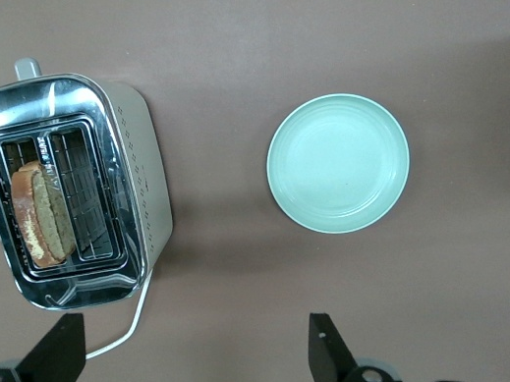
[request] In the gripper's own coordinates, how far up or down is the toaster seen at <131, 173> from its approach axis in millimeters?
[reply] 46 mm up
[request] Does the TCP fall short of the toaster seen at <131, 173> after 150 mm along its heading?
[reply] yes
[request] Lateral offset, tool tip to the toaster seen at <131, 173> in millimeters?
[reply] 85 mm to the left
